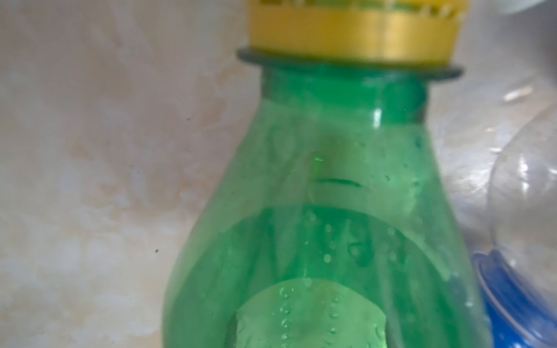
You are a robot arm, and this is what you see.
> The point at <117, 77> is how far from the camera in inches?
4.4
> The point at <501, 119> is how far from the camera in inches?
3.3
> The point at <133, 171> is how far from the camera in inches?
5.1
> The point at <486, 65> is how far from the camera in inches?
3.1
> The point at <100, 201> is how far from the camera in inches?
5.5
> The point at <470, 212> is how far from the camera in inches?
3.9
> what depth is the point at <112, 313> at
[inches]
6.8
